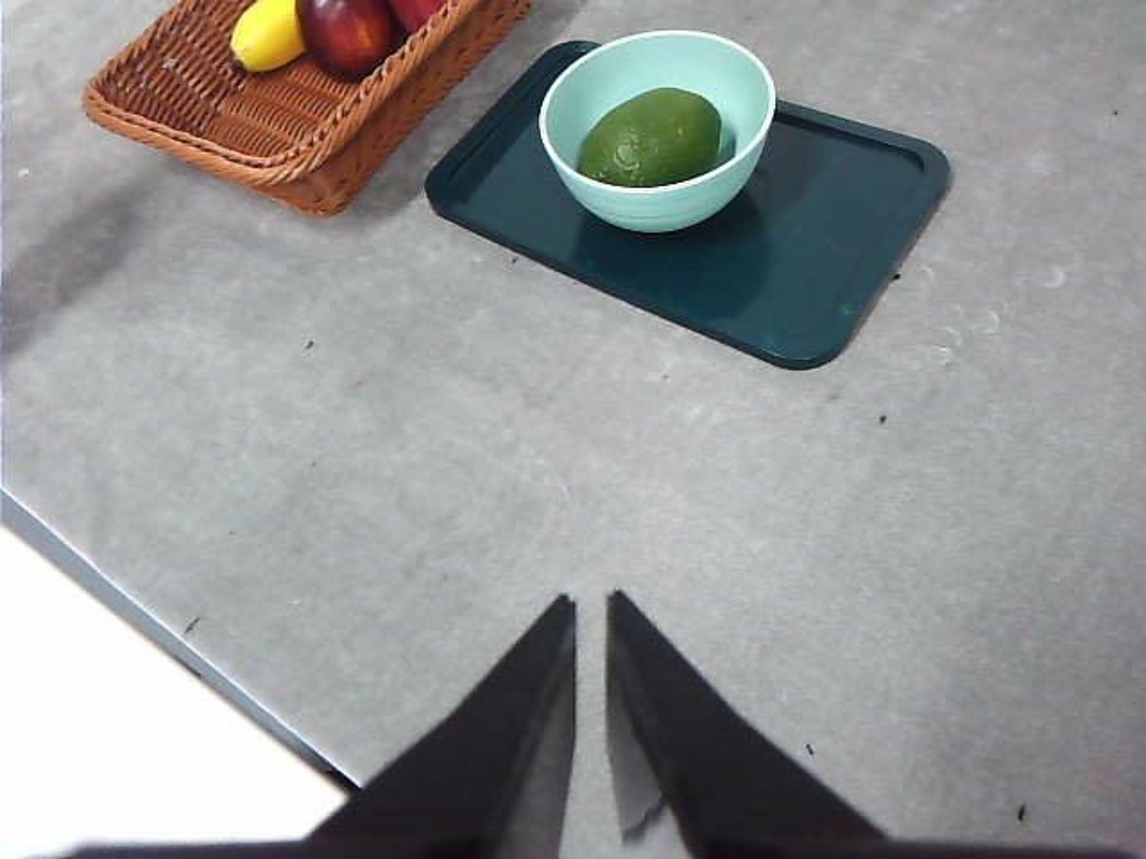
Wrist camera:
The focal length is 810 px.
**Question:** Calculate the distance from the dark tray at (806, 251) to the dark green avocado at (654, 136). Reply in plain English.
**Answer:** Going straight from the dark tray to the dark green avocado covers 9.9 cm.

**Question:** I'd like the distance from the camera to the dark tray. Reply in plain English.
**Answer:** The photo places the dark tray at a depth of 42.3 cm.

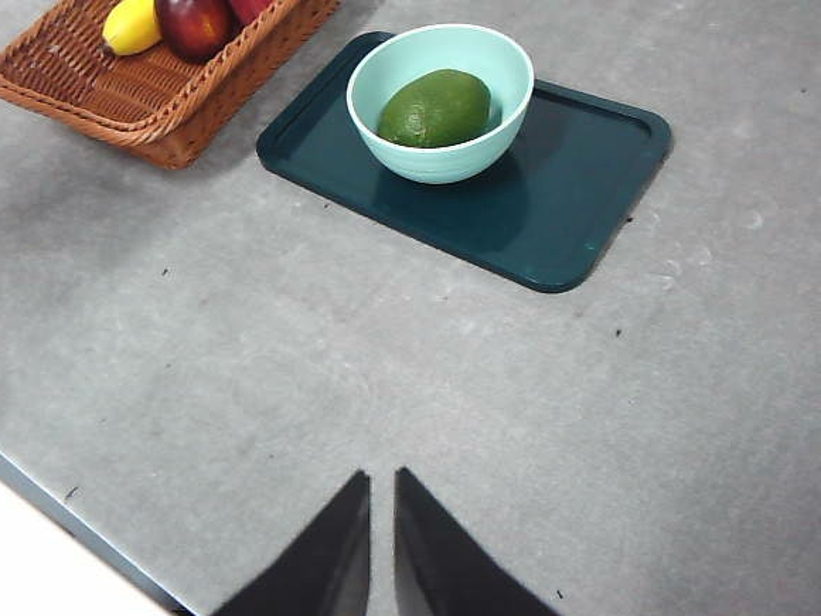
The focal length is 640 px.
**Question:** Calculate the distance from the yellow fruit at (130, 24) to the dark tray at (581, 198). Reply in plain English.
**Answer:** Going straight from the yellow fruit to the dark tray covers 38.5 cm.

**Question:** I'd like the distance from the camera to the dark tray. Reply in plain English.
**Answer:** The photo places the dark tray at a depth of 41.9 cm.

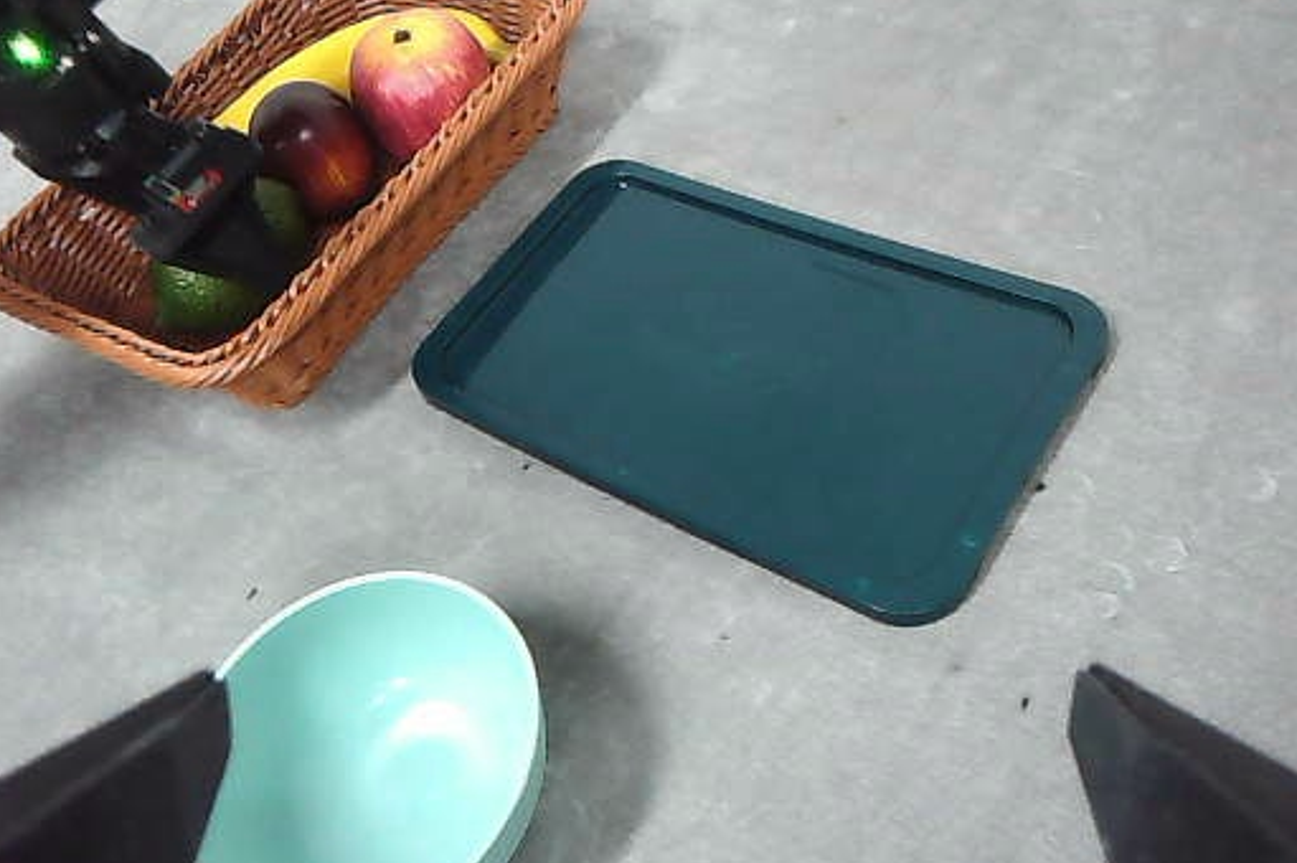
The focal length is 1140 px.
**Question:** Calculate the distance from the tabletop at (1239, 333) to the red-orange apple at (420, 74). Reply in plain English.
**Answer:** Going straight from the tabletop to the red-orange apple covers 36.9 cm.

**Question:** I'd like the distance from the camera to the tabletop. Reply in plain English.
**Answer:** The photo places the tabletop at a depth of 44.1 cm.

